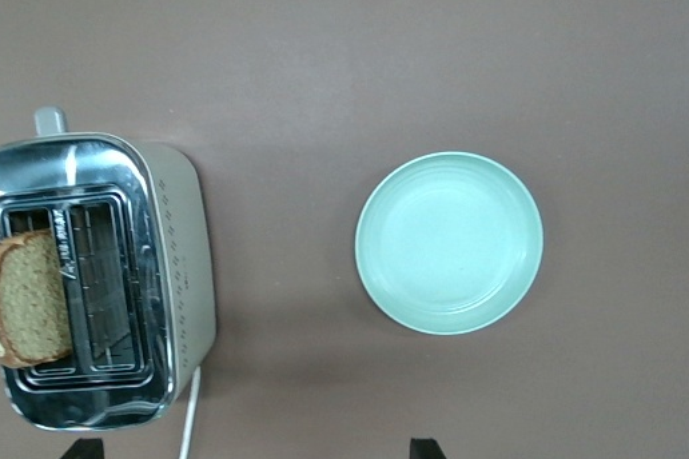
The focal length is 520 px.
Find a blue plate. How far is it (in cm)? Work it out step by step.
Position in the image: (449, 235)
Opposite edges: (355, 243), (542, 243)
Apparent size = 542 − 355 = 187 px
Real size ≈ 20.0 cm
Distance from the camera = focal length × real size / apparent size = 520 × 20.0 / 187 = 55.6 cm
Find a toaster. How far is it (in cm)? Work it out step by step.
Position in the image: (119, 204)
Opposite edges: (75, 134), (122, 427)
Apparent size = √((122 − 75)² + (427 − 134)²) = 297 px
Real size ≈ 24.6 cm
Distance from the camera = focal length × real size / apparent size = 520 × 24.6 / 297 = 43.1 cm
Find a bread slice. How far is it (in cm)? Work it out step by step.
Position in the image: (22, 304)
Opposite edges: (10, 237), (31, 365)
Apparent size = √((31 − 10)² + (365 − 237)²) = 130 px
Real size ≈ 10.2 cm
Distance from the camera = focal length × real size / apparent size = 520 × 10.2 / 130 = 40.8 cm
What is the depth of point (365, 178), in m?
0.574
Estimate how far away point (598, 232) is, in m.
0.567
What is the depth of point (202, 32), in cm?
56.2
